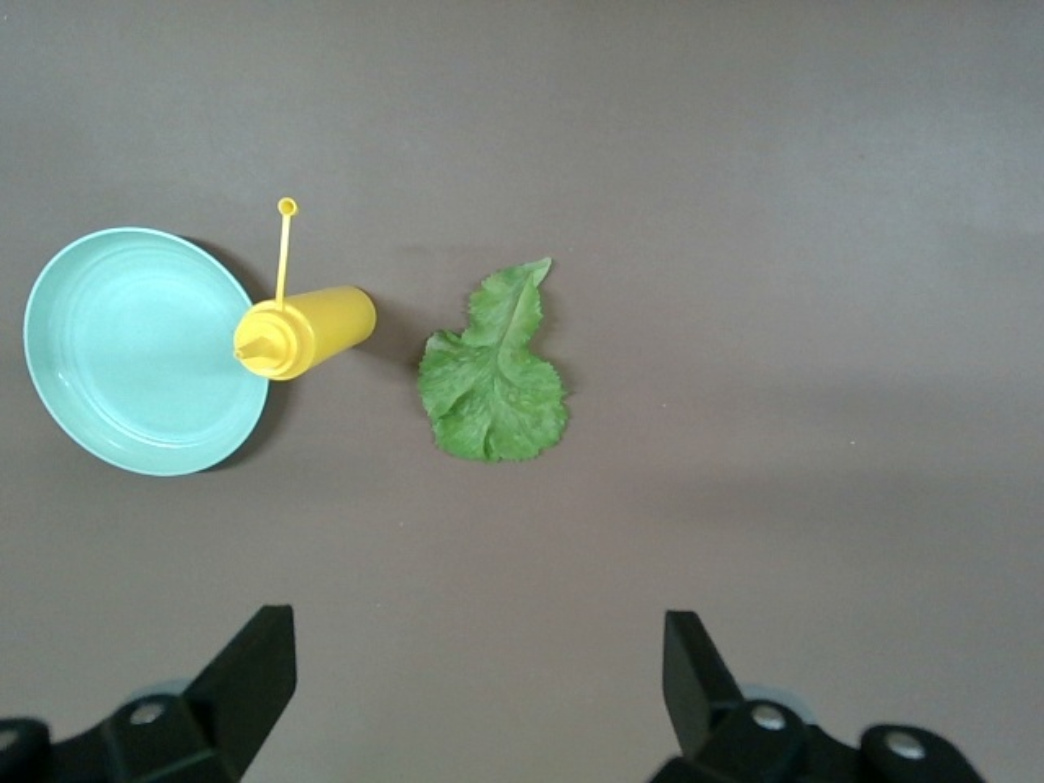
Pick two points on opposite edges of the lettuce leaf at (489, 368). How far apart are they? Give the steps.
True size ≈ 14.4 cm
Edge pixels: (479, 285), (500, 460)
Apparent size = sqrt((500 - 479)^2 + (460 - 285)^2) = 176 px
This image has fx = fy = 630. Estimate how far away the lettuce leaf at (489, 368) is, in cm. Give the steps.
Distance = focal length * true size / apparent size = 630 * 14.4 / 176 = 51.5 cm
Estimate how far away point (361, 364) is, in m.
0.516
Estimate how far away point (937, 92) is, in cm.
44.8
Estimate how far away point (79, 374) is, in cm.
51.7
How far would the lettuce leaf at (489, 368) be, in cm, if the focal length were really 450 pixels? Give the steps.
Distance = focal length * true size / apparent size = 450 * 14.4 / 176 = 36.8 cm
